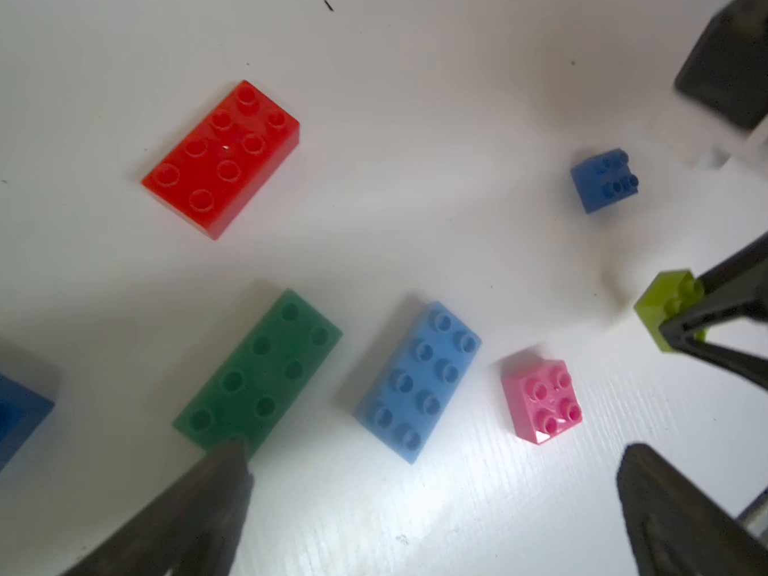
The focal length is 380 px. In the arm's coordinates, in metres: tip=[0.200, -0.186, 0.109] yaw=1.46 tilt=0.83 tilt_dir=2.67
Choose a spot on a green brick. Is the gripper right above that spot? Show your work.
Green brick: pixel (258, 373)
Where the gripper would land: (367, 422)
Gap right in the picture ~ -0.045 m
Gap up in the picture ~ 0.019 m
Picture right, in the arm's axes = (cos(yaw), sin(yaw)) = (cos(1.46), sin(1.46)) = (0.111, 0.994)
Picture up, in the arm's axes = (-sin(yaw), cos(yaw)) = (-0.994, 0.111)
Move = gap right * picture right + gap up * picture up = -0.045 * (0.111, 0.994) + 0.019 * (-0.994, 0.111) = (-0.024, -0.043) m
Goal = tip + move = (0.200, -0.186) + (-0.024, -0.043) = (0.176, -0.229) m
Length of the move = sqrt((-0.024)**2 + (-0.043)**2) = 0.049 m
Lined up (within 0.02 m)? 0.049 >= 0.02, so no
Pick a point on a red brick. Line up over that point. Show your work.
Red brick: pixel (222, 158)
Where the gripper would land: (367, 422)
Gap right in the picture ~ -0.071 m
Gap up in the picture ~ 0.104 m
Picture right, in the arm's axes = (cos(yaw), sin(yaw)) = (cos(1.46), sin(1.46)) = (0.111, 0.994)
Picture up, in the arm's axes = (-sin(yaw), cos(yaw)) = (-0.994, 0.111)
Move = gap right * picture right + gap up * picture up = -0.071 * (0.111, 0.994) + 0.104 * (-0.994, 0.111) = (-0.111, -0.059) m
Goal = tip + move = (0.200, -0.186) + (-0.111, -0.059) = (0.089, -0.245) m
Length of the move = sqrt((-0.111)**2 + (-0.059)**2) = 0.126 m
Lined up already (within 0.02 m)? 0.126 >= 0.02, so no
